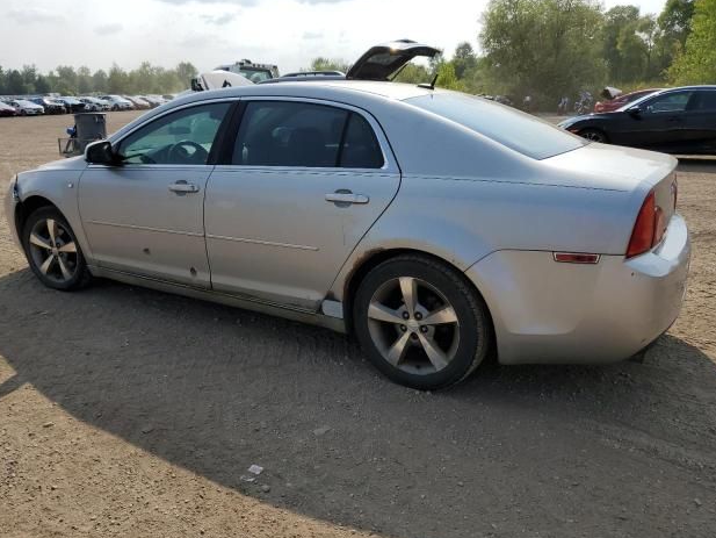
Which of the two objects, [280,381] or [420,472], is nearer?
[420,472]

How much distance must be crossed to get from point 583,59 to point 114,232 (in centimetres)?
5278

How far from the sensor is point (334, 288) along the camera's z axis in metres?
3.42

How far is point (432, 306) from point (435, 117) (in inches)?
39.0

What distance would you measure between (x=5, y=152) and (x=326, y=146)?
16.5 meters

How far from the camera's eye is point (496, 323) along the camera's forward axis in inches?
117

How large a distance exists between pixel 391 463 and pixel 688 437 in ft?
4.55

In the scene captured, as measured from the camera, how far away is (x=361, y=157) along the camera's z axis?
333 cm

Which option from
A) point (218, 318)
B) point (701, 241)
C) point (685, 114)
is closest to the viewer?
point (218, 318)

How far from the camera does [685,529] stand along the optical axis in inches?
89.9

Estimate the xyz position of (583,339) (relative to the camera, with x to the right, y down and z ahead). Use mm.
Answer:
(1047, 329, 2865)

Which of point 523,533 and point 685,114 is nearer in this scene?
point 523,533

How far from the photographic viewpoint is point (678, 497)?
8.05ft

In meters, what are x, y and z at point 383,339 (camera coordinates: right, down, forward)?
(0.14, 0.39, 3.38)

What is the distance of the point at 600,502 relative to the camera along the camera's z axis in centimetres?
244

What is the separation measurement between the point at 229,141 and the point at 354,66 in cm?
383

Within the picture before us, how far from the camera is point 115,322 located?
14.0 ft

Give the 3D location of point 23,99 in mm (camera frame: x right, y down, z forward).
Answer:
(-31872, -16154, 58401)

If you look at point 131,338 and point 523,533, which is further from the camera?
point 131,338

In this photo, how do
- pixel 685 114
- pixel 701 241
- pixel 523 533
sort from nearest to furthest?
1. pixel 523 533
2. pixel 701 241
3. pixel 685 114

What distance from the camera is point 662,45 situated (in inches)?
2824

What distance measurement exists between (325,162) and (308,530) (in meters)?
1.93

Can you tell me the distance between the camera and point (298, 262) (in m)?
3.49
